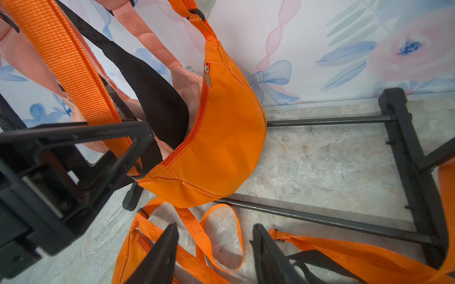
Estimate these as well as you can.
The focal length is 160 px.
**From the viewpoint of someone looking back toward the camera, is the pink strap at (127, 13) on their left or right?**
Right.

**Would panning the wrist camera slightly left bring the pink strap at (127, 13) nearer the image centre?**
Yes.

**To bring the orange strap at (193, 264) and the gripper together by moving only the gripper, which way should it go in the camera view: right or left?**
Left.

